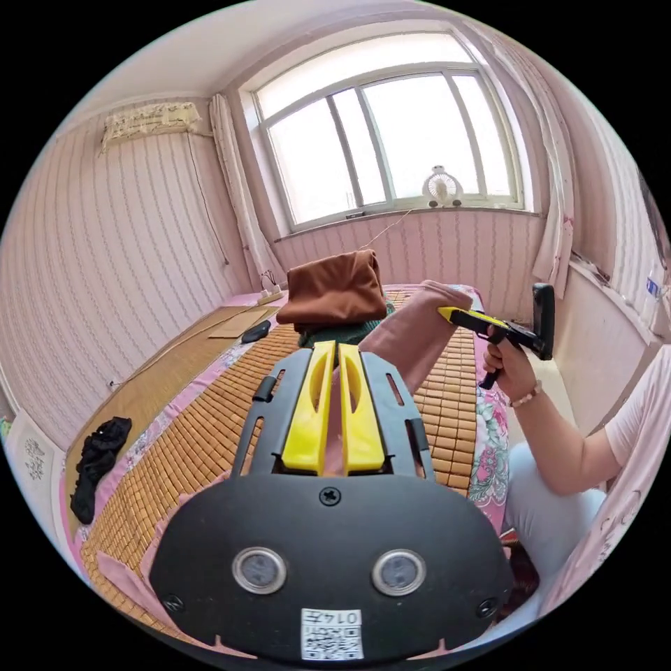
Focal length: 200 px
Compare the point at [191, 463] with the point at [237, 345]: which one is closer to the camera?
The point at [191, 463]
What's the range from the camera to the point at [263, 364]?
0.725 metres
Please tell me whether the point at [345, 275] or the point at [415, 261] is farther from the camera.
The point at [415, 261]
Work out how far the point at [345, 275] is from the point at [415, 261].
1.180 metres
How far from the camera would you say the point at [438, 247] is?
1.308 metres
So how far away from us is the point at [379, 452] in this picture?
0.064 metres
